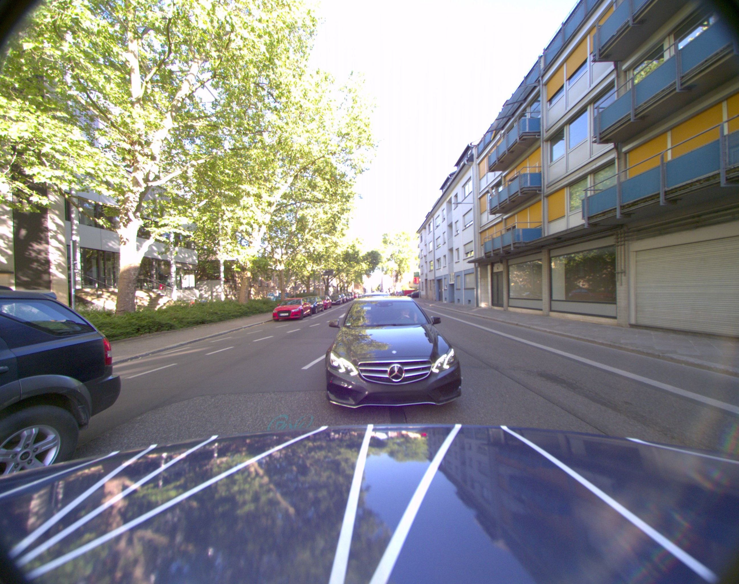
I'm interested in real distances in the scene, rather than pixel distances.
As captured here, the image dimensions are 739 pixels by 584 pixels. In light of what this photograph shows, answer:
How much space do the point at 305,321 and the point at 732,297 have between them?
16.4 metres

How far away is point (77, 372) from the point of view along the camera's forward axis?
8.15 ft

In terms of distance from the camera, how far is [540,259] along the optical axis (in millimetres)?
13587

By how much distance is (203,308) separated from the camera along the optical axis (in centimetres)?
1542

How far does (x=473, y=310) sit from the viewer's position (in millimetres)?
19752

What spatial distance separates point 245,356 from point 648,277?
41.6 feet

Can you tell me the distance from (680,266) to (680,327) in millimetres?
1732

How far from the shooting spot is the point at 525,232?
42.6 feet

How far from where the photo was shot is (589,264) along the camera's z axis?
16.7 metres

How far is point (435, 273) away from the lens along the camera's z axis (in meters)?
36.4

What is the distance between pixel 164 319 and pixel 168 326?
52 centimetres

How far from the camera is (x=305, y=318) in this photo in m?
18.2

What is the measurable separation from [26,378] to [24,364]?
0.41ft

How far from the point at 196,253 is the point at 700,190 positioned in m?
38.7

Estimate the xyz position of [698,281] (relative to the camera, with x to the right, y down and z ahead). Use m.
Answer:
(8.82, -0.36, 6.99)

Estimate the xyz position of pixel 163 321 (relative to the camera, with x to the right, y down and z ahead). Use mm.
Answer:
(-8843, 1133, 11066)

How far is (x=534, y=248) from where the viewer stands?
1328 cm

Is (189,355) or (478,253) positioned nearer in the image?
(189,355)

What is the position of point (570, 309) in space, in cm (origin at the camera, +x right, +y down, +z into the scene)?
(894, 66, 1162)

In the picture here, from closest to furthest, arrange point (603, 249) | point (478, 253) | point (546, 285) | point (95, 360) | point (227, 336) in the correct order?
point (95, 360), point (603, 249), point (227, 336), point (546, 285), point (478, 253)

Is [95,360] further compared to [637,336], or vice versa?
[637,336]

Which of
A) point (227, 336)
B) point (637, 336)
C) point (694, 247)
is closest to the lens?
point (694, 247)

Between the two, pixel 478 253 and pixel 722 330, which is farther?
pixel 478 253
